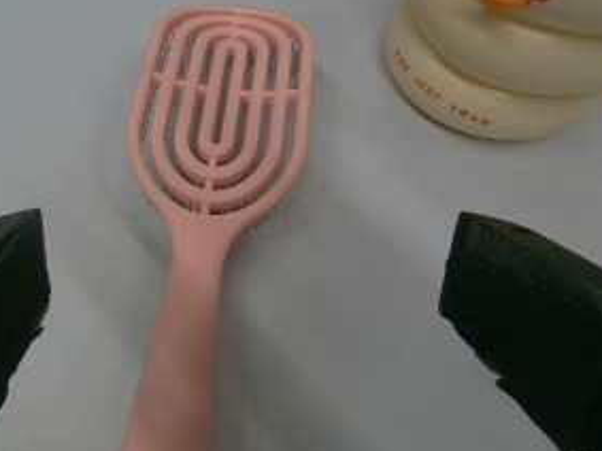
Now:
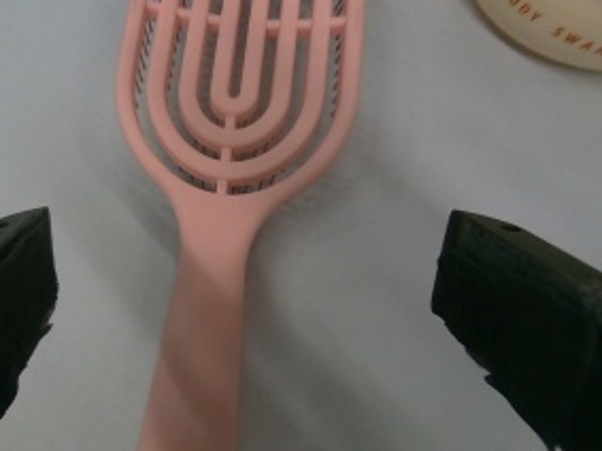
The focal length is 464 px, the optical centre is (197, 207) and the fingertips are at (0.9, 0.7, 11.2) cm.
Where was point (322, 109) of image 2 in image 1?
[280, 155]
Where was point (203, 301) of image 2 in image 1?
[185, 304]
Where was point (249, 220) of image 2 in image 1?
[225, 235]
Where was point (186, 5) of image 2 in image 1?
[182, 78]
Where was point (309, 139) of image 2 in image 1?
[270, 175]
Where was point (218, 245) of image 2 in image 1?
[200, 256]
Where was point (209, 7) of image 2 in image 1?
[199, 80]
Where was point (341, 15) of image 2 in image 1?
[295, 89]
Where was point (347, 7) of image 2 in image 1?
[299, 83]
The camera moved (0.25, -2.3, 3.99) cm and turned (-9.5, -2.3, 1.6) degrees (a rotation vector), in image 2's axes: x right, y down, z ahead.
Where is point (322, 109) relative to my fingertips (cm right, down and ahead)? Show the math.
In image 1: (280, 155)
Lens distortion: small
With the camera's turn undone = (280, 155) rotated by (9.5, 2.3, -1.6) degrees = (300, 71)
Parallax in y = 71 - 109 = -38 px
Pixels from centre = 71 - 207 = -136 px
Depth = (focal length * move down - pixels from centre * move ahead) / parallax = (464 * (-2.3) - (-136) * 3.99) / (-38) = (-1067.2 - (-542.64)) / (-38) = -524.56 / (-38) = 13.8 cm
Right of the camera = (x - centre x) * depth / focal length = (322 - 197) * 13.8 / 464 = 3.7 cm
Down from the camera = (y - centre y) * depth / focal length = (109 - 207) * 13.8 / 464 = -2.9 cm
From the fingertips = (right, down, depth) - fingertips = (3.7, -2.9, 13.8) - (0.9, 0.7, 11.2) = (2.8, -3.6, 2.6) cm
If I closed now, would that point be between the fingertips? no
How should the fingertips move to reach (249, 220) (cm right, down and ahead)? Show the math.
In image 1: (225, 235)
Lens distortion: small
With the camera's turn undone = (225, 235) rotated by (9.5, 2.3, -1.6) degrees = (244, 157)
Parallax in y = 157 - 220 = -63 px
Pixels from centre = 157 - 207 = -50 px
Depth = (focal length * move down - pixels from centre * move ahead) / parallax = (464 * (-2.3) - (-50) * 3.99) / (-63) = (-1067.2 - (-199.5)) / (-63) = -867.7 / (-63) = 13.8 cm
Right of the camera = (x - centre x) * depth / focal length = (249 - 197) * 13.8 / 464 = 1.5 cm
Down from the camera = (y - centre y) * depth / focal length = (220 - 207) * 13.8 / 464 = 0.4 cm
From the fingertips = (right, down, depth) - fingertips = (1.5, 0.4, 13.8) - (0.9, 0.7, 11.2) = (0.6, -0.3, 2.6) cm
If I closed now, would that point be between the fingertips? no
